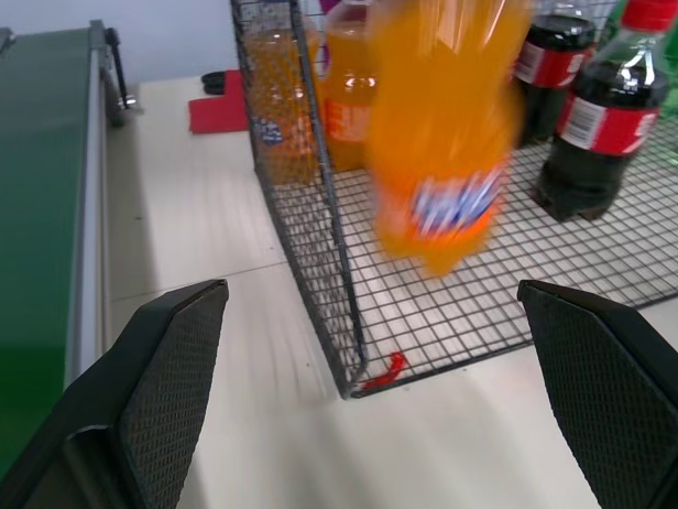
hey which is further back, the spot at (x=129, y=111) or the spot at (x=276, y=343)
The spot at (x=129, y=111).
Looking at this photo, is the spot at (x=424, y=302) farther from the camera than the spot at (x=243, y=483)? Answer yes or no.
Yes.
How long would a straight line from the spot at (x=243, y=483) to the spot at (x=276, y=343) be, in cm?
8.2 cm.
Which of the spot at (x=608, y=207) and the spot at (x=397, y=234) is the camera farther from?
The spot at (x=608, y=207).
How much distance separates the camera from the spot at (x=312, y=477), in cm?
20.8 cm.
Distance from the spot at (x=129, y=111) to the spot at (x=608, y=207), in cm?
49.6 cm.
